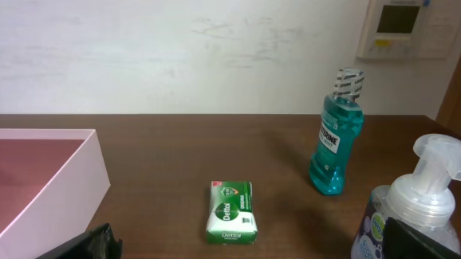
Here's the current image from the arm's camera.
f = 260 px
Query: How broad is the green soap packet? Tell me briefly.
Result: roughly 0.049 m
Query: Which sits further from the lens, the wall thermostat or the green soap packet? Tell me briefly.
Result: The wall thermostat, by depth.
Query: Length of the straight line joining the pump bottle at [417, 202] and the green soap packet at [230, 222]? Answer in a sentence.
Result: I get 0.179 m.
